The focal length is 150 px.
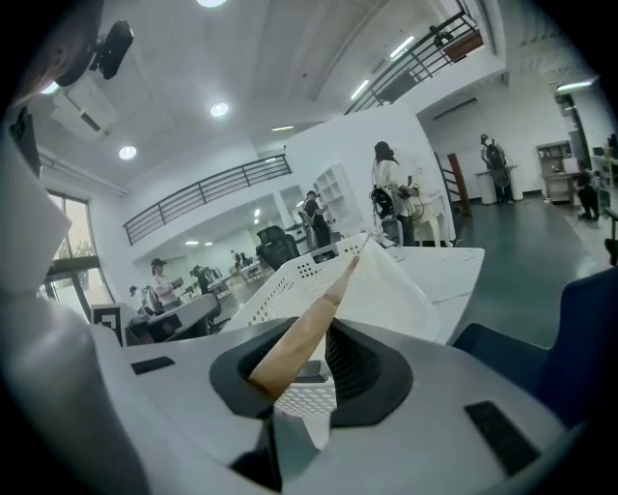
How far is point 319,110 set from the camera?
4.873 m

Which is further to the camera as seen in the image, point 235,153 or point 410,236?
point 235,153

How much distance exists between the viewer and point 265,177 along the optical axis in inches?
169.46

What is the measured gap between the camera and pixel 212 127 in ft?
11.060

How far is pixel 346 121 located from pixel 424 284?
2886 mm

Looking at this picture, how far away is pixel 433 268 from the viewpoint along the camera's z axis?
39.9 cm

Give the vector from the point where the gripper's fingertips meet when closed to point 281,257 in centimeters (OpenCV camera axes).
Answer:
(-30.3, 7.3, 144.2)

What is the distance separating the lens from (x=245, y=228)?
195.37 inches

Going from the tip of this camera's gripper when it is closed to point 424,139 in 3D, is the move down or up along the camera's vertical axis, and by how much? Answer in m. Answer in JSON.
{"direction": "up", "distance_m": 1.394}

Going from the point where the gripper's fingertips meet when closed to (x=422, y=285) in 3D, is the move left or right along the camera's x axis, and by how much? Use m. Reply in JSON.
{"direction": "right", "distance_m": 0.338}

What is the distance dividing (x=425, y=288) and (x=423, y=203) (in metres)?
1.595

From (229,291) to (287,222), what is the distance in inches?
115.28

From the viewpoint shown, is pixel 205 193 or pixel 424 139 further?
pixel 205 193

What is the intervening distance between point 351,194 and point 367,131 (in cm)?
121.5

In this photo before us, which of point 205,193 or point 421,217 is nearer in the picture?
point 421,217

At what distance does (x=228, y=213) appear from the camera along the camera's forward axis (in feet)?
13.099

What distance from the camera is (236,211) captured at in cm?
414.1

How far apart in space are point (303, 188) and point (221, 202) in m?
2.529

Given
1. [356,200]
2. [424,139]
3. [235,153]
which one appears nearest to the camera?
[424,139]

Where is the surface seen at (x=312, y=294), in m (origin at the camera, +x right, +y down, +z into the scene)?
(0.007, 0.151, 0.440)

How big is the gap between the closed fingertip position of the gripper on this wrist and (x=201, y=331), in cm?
16.2

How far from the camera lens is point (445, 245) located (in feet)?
5.329

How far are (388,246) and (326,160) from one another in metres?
3.077

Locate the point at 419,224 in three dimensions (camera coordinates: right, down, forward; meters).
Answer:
(1.416, -0.275, 1.612)

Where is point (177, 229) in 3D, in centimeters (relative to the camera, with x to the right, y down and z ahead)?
(-391.0, -48.3, 338.3)

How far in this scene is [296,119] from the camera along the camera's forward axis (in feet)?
14.969

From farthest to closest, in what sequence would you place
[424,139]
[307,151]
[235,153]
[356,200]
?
1. [235,153]
2. [307,151]
3. [356,200]
4. [424,139]
